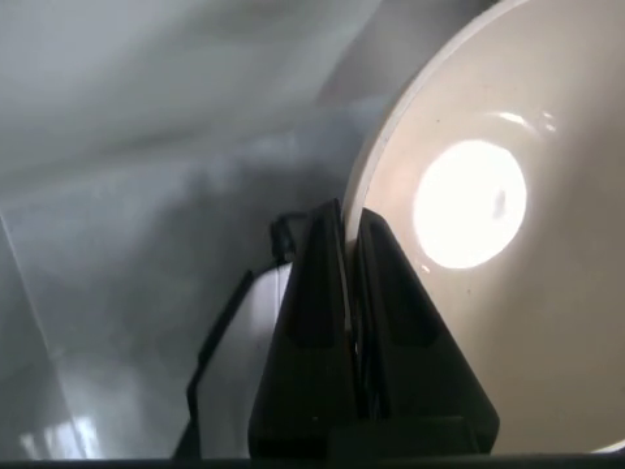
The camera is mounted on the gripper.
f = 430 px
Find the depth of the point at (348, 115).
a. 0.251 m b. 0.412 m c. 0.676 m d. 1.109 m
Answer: c
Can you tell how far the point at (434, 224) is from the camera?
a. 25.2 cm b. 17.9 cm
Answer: b
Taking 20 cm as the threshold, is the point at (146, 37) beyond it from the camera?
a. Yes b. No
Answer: a
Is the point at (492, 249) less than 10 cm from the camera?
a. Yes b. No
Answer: b
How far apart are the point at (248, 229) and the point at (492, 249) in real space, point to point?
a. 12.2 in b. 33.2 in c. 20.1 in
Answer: c
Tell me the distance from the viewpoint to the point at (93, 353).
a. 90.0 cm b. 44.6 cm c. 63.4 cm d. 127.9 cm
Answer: c
